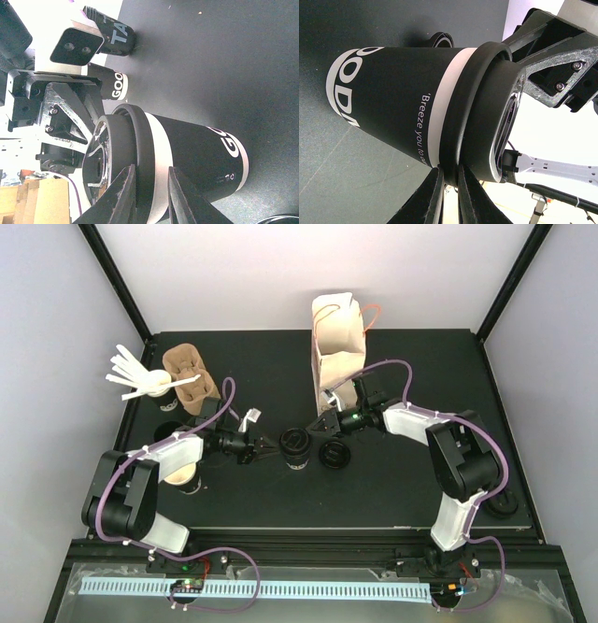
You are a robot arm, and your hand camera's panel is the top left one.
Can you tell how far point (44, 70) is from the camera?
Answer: 198 millimeters
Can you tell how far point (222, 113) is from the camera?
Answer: 186 millimeters
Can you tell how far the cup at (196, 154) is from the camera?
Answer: 123 millimeters
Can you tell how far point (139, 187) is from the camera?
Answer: 96 millimeters
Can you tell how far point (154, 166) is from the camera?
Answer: 102 millimeters
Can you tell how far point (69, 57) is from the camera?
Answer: 182 millimeters
